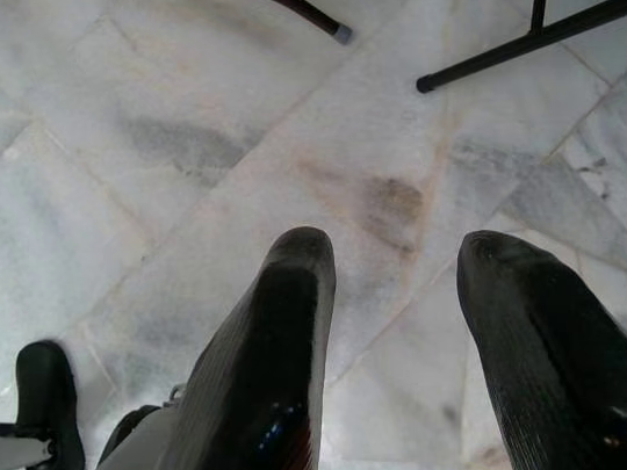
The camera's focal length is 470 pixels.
range to the surface at (130,154): 70 centimeters
depth at the surface at (375,377): 66 centimeters
the surface at (78,55) z distance from camera: 72 centimeters
